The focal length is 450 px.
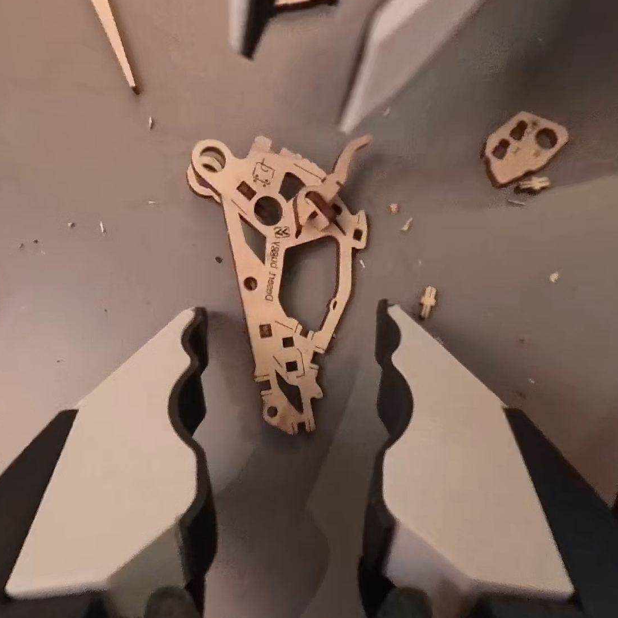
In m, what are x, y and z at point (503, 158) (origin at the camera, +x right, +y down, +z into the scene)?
(0.069, -0.052, 0.172)

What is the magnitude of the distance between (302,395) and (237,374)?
0.024m

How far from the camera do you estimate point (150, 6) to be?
17.6 cm

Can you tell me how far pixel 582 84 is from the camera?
18.5cm

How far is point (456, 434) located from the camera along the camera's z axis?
0.277 feet

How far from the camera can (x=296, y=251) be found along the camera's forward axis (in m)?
0.163

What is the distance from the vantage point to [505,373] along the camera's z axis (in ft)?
0.526

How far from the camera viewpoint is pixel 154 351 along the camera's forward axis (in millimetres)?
108

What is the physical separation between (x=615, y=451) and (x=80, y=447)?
0.169 m

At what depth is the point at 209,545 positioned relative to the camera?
71 millimetres

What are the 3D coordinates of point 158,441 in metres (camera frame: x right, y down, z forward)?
(-0.028, 0.025, 0.080)

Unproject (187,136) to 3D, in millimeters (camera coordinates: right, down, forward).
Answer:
(-44, -60, 168)

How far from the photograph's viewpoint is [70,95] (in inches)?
6.59

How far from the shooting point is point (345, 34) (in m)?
0.181
